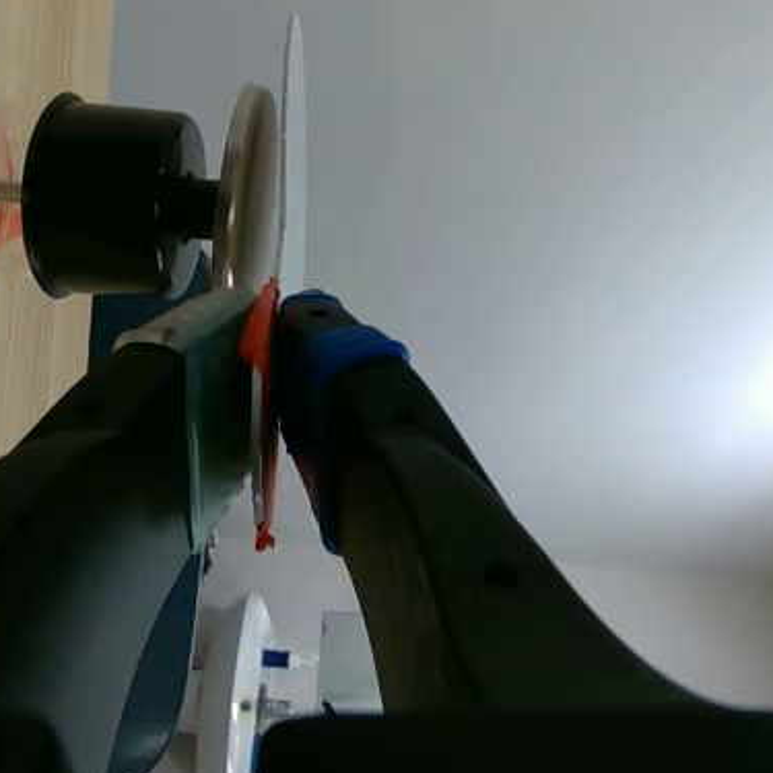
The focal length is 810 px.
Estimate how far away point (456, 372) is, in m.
1.828
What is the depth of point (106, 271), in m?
0.147
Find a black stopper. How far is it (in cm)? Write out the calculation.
Location: (118, 203)
Opposite edges: (23, 194), (215, 194)
Size in the image = 215 - 23 = 192 px
Real size ~ 3.3 cm
Depth = focal length * real size / size in the image = 810 * 3.3 / 192 = 13.9 cm
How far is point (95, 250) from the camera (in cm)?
14.4
